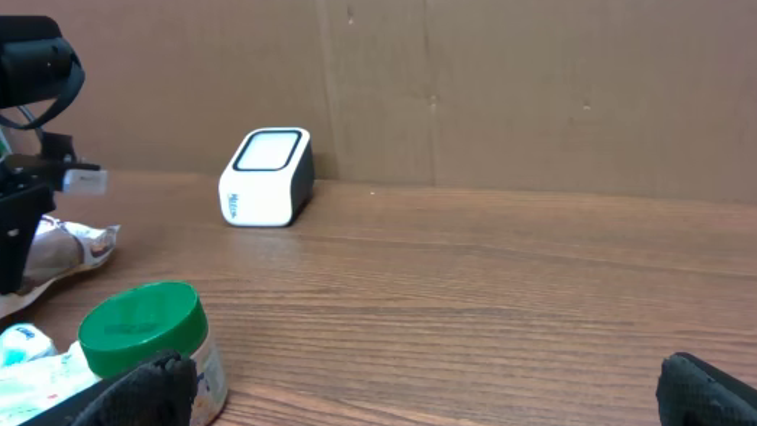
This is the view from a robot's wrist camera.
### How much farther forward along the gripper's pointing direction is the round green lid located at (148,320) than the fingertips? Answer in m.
Approx. 0.149 m

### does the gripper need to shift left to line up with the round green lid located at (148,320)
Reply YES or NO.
YES

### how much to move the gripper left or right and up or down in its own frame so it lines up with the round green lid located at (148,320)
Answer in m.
Left 0.171 m; down 0.108 m

